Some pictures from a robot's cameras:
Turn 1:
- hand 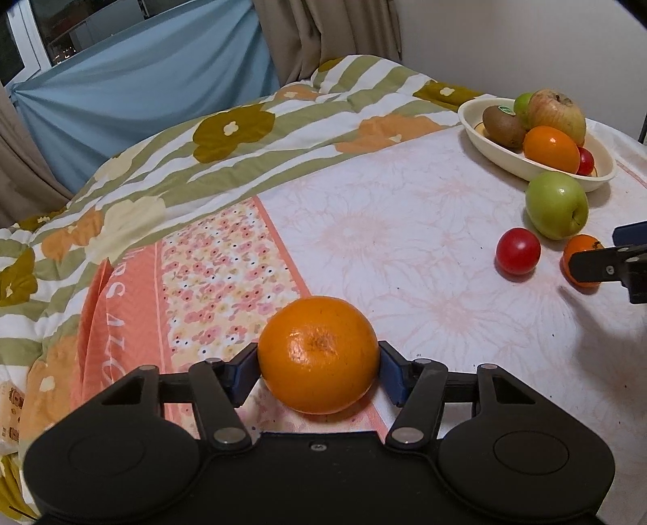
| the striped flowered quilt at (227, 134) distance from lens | 77.7 cm |
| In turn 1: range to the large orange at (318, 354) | 12.0 cm |
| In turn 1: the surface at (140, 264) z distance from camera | 25.7 cm |
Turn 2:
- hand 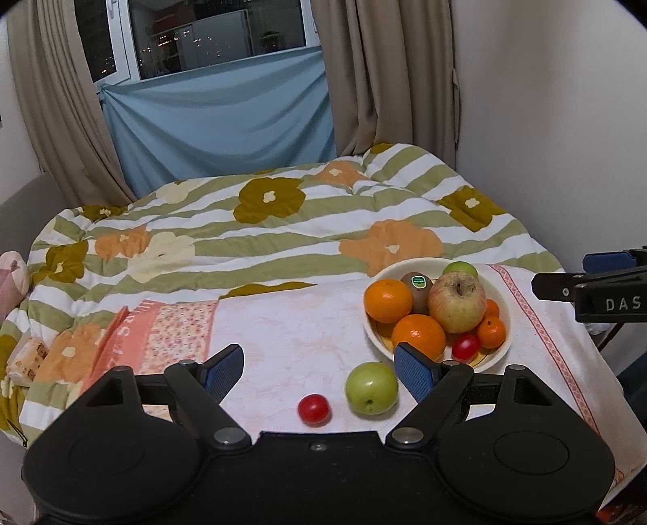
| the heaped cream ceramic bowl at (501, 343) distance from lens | 30.2 cm |
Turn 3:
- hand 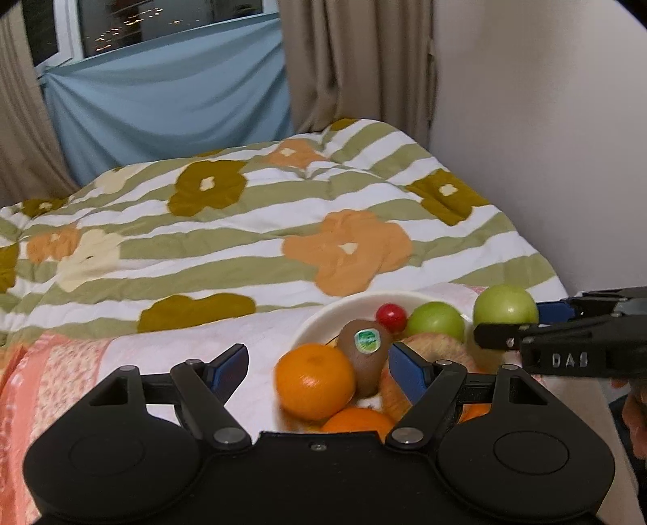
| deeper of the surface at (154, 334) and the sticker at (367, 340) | the surface at (154, 334) |
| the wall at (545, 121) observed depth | 60.5 cm |
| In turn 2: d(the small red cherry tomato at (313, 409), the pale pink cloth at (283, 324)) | 14.6 cm |
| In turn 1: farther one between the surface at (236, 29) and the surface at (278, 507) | the surface at (236, 29) |
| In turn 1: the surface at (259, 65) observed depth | 114.1 cm |
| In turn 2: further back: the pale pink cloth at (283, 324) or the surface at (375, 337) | the pale pink cloth at (283, 324) |
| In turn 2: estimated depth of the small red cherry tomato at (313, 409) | 28.4 cm |
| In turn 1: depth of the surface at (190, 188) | 65.6 cm |
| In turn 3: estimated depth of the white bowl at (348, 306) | 27.9 cm |
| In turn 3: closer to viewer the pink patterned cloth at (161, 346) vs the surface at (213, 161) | the pink patterned cloth at (161, 346) |
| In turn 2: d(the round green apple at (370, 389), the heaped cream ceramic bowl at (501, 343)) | 16.9 cm |
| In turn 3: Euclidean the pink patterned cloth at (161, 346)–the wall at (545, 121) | 104.8 cm |
